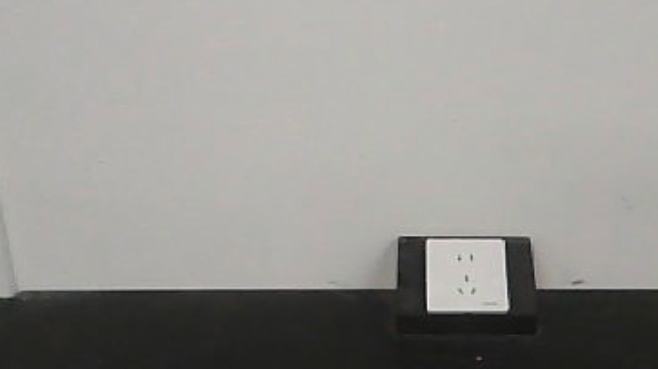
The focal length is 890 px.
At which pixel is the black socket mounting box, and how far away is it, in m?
(413, 315), 0.921 m
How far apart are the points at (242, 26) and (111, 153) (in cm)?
20.1
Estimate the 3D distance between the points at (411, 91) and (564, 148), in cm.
17.1
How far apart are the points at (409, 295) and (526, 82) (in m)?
0.25
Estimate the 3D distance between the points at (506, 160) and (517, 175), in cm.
2.0
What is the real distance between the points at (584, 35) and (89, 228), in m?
0.57
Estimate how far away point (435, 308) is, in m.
0.92
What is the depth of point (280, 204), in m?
0.96
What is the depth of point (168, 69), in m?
0.90
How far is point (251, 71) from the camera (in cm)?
90.0
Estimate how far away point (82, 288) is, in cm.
101.2
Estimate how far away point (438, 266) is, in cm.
94.2
